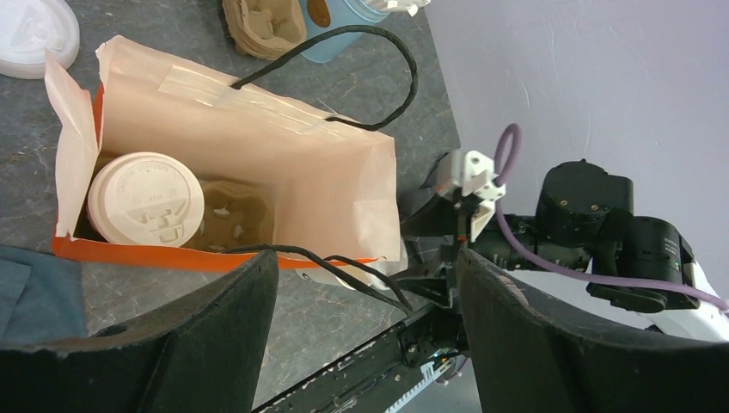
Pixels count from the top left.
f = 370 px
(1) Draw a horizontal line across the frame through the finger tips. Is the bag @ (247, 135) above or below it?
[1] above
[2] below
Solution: 1
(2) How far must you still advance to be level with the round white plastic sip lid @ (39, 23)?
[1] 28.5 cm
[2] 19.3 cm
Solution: 1
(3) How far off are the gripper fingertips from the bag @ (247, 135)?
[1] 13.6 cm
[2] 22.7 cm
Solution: 2
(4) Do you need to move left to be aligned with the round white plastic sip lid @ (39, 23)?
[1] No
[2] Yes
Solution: 2
